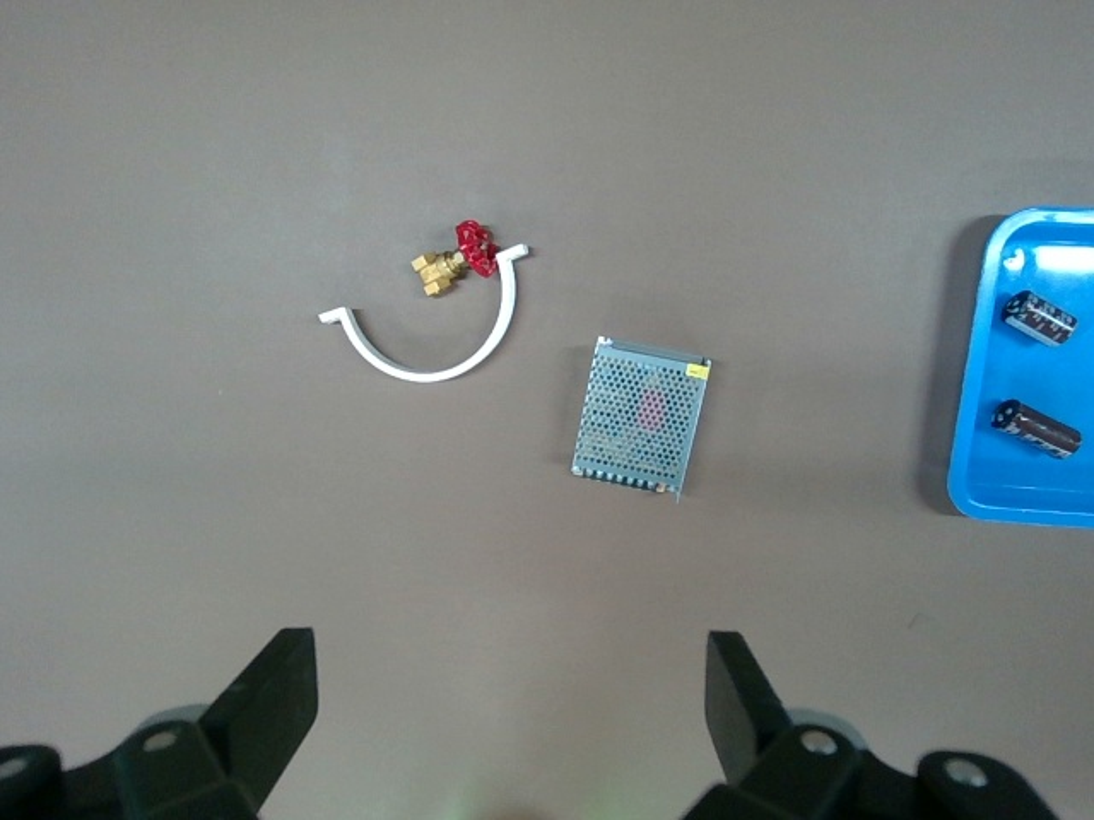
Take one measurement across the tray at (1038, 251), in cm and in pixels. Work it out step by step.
Real span ≈ 26.2 cm
Edge pixels: (1021, 212), (1021, 521)
Span in pixels = 521 − 212 = 309 px
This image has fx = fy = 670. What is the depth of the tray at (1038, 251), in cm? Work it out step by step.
Depth = focal length × real span / span in pixels = 670 × 26.2 / 309 = 56.8 cm
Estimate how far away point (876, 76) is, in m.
0.549
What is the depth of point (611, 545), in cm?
64.0
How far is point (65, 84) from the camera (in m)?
0.609
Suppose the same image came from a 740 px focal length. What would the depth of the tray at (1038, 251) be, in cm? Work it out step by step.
Depth = focal length × real span / span in pixels = 740 × 26.2 / 309 = 62.7 cm
